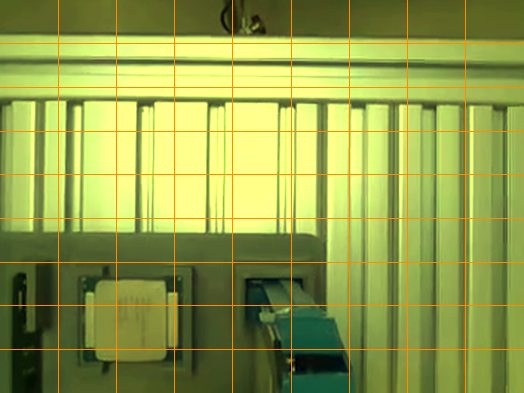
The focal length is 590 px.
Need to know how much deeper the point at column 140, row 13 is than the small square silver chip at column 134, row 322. 34.6 inches
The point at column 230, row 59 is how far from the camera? 12.9 inches
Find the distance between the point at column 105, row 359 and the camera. 11.7 inches
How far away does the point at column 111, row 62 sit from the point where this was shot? 12.8 inches
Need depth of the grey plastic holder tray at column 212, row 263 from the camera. 12.4 inches
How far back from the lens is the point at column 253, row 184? 12.8 inches
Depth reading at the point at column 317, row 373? 6.4 inches
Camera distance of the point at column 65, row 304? 12.3 inches
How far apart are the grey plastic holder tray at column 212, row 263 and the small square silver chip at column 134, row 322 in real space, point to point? 2.0 inches
